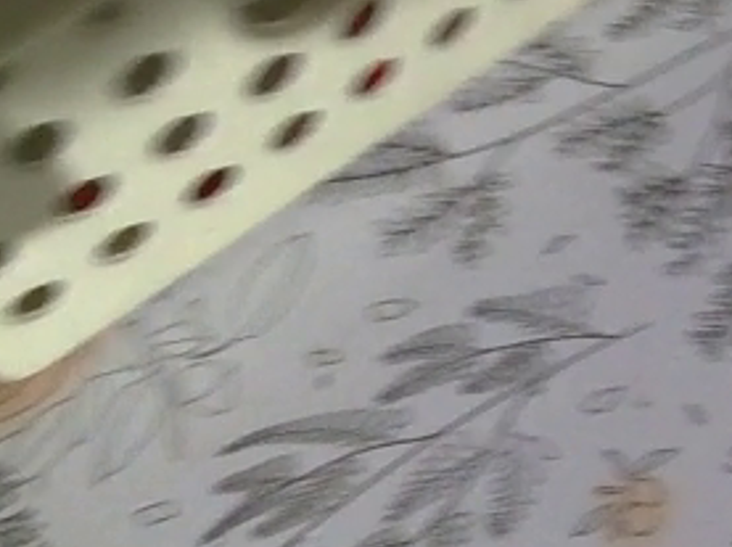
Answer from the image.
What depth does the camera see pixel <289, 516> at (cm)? 15.8 centimetres.
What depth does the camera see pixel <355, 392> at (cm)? 16.4 centimetres.
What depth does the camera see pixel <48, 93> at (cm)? 11.7 centimetres.
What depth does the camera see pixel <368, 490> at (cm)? 15.8 centimetres.
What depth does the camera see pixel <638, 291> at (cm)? 16.3 centimetres.
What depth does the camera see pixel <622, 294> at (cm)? 16.3 centimetres.
